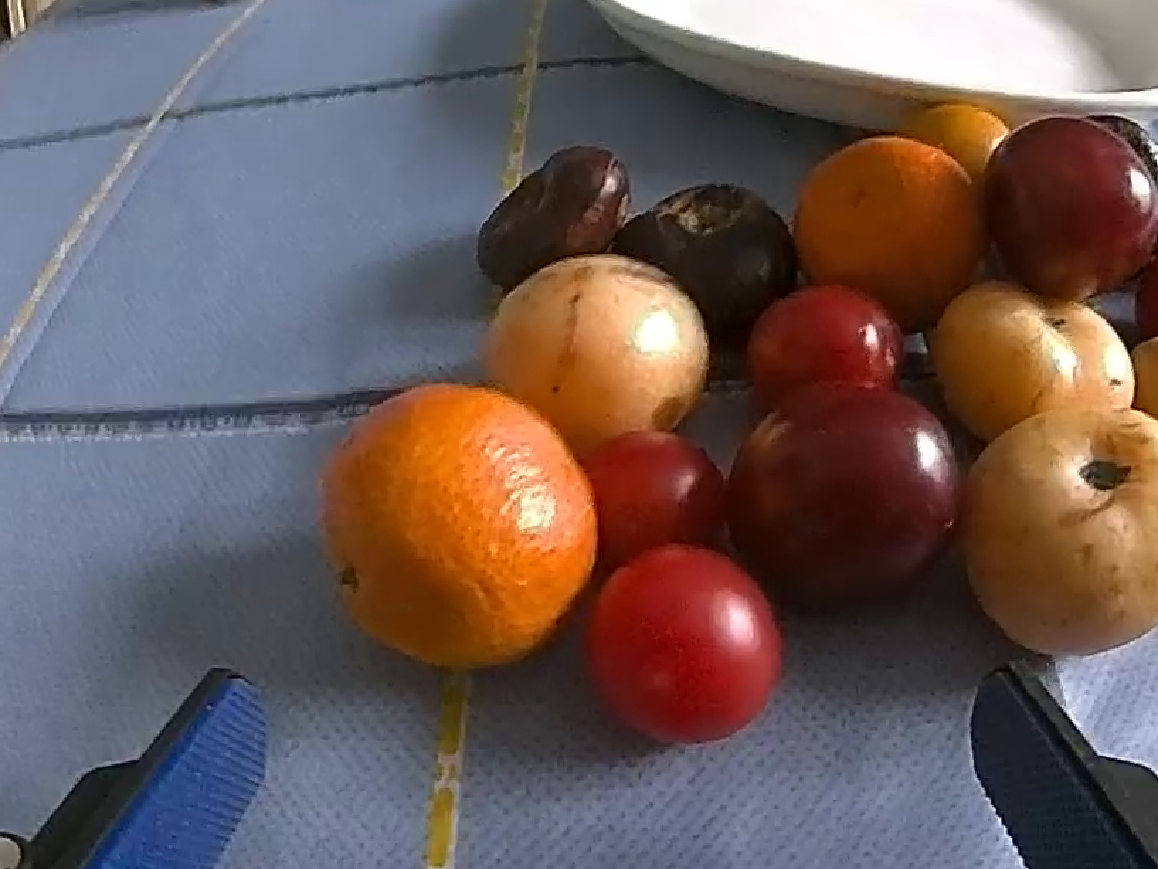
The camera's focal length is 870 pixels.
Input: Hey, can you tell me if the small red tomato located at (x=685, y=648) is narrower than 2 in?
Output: yes
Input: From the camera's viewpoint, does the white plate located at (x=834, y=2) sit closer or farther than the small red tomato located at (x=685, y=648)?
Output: farther
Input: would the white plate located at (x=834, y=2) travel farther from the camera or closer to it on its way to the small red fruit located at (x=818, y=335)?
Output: closer
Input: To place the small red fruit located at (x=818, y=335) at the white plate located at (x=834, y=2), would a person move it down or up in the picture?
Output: up
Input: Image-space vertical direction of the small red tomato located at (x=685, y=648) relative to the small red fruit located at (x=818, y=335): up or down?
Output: down
